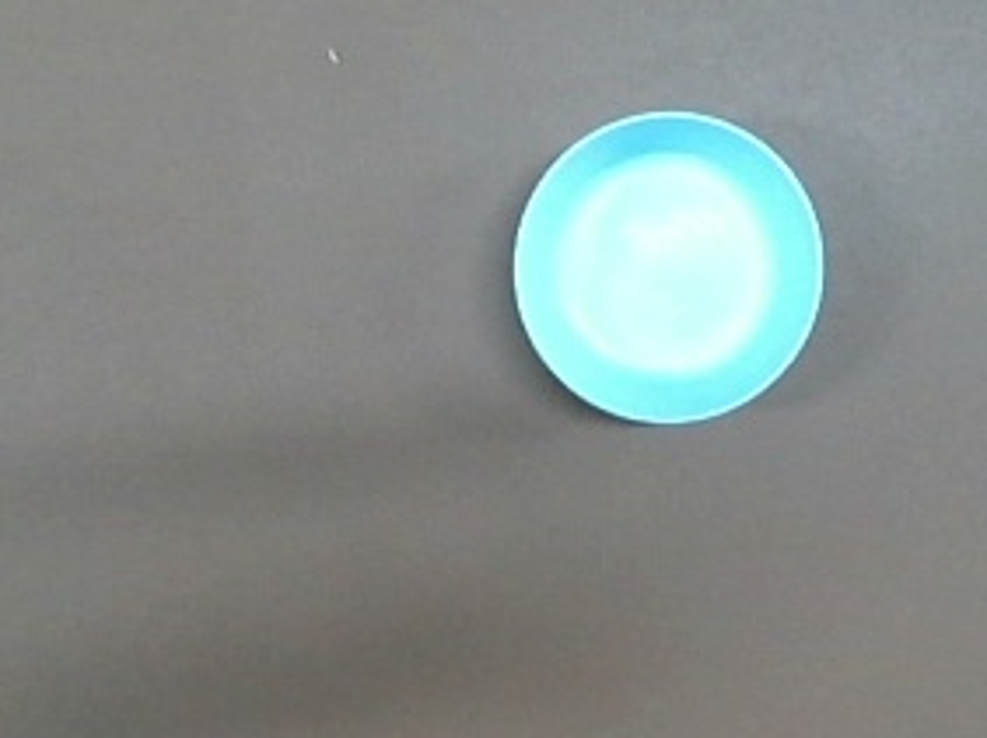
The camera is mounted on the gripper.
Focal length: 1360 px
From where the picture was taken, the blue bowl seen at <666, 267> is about fifty-six centimetres away.
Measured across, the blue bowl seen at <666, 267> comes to twelve centimetres.
